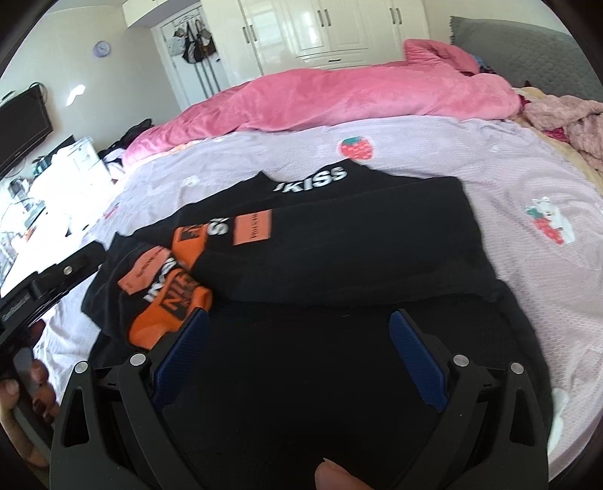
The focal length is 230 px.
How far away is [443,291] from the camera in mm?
147

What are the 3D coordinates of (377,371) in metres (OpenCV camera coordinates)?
(0.049, 0.078, 0.125)

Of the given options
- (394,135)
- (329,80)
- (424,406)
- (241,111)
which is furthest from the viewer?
(241,111)

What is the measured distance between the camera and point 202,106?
0.751m

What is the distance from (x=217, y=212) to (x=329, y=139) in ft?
0.796

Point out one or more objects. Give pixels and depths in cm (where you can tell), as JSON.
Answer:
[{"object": "small black sweater", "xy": [339, 241], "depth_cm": 21.3}, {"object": "lilac bedsheet", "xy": [519, 158]}]

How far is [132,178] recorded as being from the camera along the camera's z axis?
0.563 m

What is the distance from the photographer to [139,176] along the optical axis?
1.766 feet

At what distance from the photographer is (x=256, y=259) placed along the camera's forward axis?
0.221 m

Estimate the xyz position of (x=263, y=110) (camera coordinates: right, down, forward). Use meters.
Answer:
(-0.091, -0.344, 0.503)

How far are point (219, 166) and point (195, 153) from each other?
158mm

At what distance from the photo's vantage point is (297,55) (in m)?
1.840

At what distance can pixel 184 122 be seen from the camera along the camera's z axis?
687mm

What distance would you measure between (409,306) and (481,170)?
10.15 inches

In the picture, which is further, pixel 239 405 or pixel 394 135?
pixel 394 135

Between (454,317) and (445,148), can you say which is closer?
(454,317)

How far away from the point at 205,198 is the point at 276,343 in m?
0.255

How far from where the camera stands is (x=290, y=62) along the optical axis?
6.242ft
